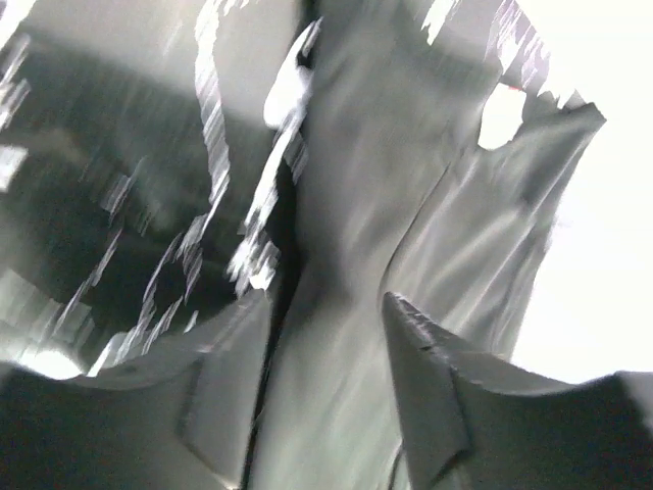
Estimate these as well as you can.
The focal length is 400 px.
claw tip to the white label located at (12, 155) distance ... 4.0 inches
